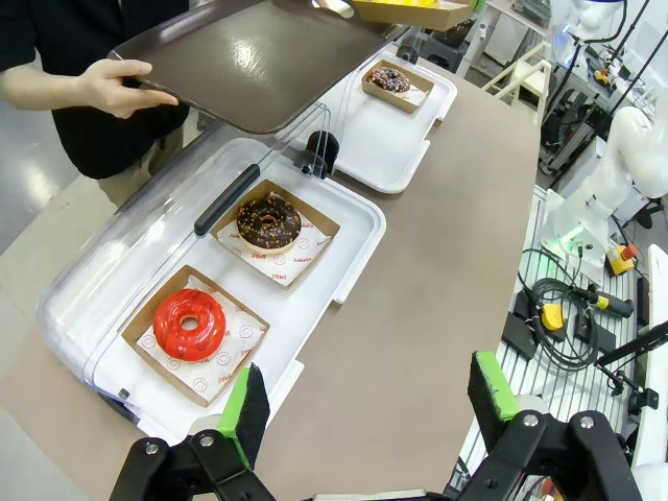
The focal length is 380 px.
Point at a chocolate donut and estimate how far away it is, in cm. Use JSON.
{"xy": [267, 221], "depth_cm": 52.8}
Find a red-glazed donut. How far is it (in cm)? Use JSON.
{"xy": [186, 344], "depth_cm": 41.8}
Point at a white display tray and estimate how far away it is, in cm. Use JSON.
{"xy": [383, 143], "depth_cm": 69.9}
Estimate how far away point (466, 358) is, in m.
0.523
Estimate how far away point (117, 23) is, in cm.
40.3
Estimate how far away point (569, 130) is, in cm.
192.4
